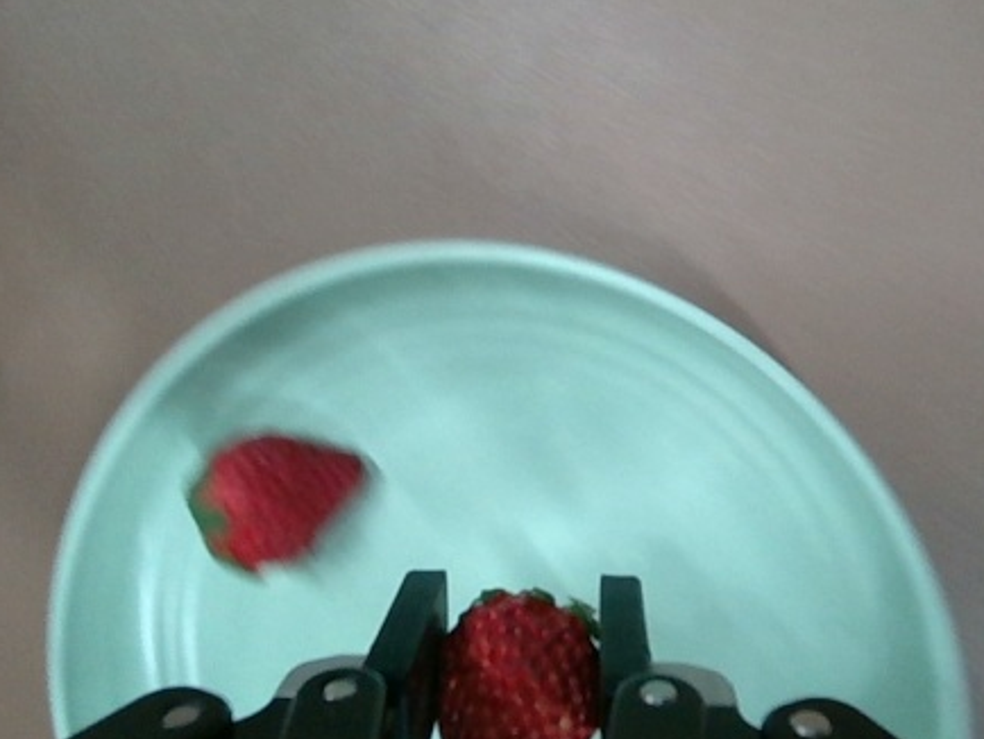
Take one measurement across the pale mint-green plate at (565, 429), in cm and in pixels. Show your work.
Actual span ≈ 17.7 cm
Edges: (82, 479), (906, 521)
Span in the image = √((906 − 82)² + (521 − 479)²) = 825 px
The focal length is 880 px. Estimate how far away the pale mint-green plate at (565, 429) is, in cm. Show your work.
Distance = focal length × actual span ÷ span in the image = 880 × 17.7 ÷ 825 = 18.9 cm
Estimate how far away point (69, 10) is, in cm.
22.0
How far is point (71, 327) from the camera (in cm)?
22.6
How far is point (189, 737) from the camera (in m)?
0.106
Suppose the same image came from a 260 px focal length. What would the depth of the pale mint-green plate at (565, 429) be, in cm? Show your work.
Distance = focal length × actual span ÷ span in the image = 260 × 17.7 ÷ 825 = 5.6 cm
